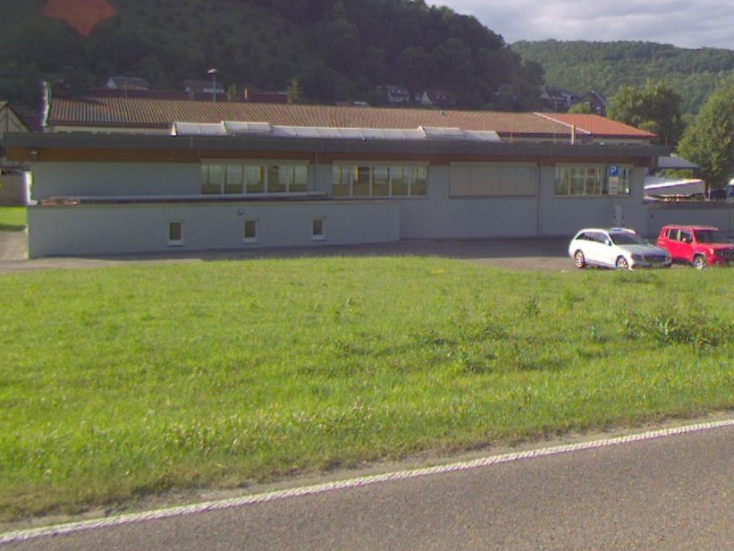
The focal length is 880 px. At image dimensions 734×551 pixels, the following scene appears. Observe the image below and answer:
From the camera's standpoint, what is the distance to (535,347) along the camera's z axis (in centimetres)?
1022

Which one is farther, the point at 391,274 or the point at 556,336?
the point at 391,274

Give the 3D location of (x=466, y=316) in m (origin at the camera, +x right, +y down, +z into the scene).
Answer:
(1.46, 0.57, 12.84)

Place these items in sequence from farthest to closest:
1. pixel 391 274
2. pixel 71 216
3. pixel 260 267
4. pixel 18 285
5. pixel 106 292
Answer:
pixel 71 216 → pixel 260 267 → pixel 391 274 → pixel 18 285 → pixel 106 292

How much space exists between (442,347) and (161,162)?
3125 cm

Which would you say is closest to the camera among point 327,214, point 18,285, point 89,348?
point 89,348

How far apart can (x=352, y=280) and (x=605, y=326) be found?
988 cm

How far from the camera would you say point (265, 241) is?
38165mm

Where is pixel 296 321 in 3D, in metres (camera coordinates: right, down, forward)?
(-0.97, 0.60, 12.71)

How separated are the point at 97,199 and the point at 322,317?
25.3 m

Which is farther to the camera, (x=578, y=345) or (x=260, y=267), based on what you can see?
(x=260, y=267)

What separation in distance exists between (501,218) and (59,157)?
20951mm

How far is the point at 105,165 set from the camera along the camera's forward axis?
39.1 meters

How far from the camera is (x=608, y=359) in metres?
9.58

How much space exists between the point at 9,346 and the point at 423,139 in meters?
32.4

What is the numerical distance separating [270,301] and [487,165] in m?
29.9

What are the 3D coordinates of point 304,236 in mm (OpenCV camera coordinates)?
(-2721, -1705, 40154)

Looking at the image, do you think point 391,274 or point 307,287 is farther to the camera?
point 391,274

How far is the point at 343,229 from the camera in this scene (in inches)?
1611

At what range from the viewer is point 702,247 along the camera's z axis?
30583mm

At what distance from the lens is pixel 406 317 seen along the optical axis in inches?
502

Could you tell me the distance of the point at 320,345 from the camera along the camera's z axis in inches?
421

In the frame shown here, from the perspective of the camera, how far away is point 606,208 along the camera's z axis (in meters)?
46.9
